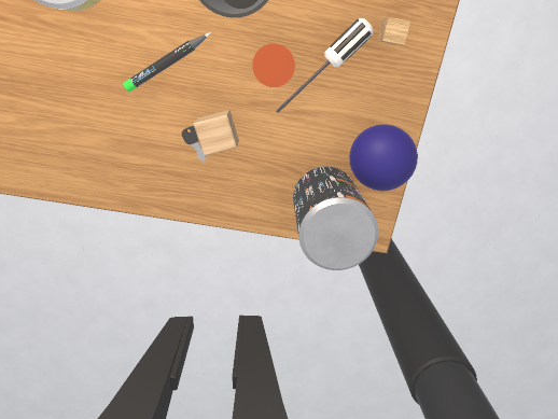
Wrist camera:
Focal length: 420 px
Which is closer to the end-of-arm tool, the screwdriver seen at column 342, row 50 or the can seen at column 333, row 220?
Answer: can
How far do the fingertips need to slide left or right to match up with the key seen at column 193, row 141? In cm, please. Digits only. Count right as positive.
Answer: -7
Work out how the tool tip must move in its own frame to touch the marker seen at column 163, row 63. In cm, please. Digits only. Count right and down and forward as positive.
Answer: (-9, -7, 33)
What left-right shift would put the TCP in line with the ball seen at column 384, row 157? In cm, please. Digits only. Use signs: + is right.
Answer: 13
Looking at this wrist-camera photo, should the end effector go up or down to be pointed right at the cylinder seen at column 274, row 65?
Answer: up
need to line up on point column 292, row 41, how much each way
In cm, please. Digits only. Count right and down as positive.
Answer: (4, -9)
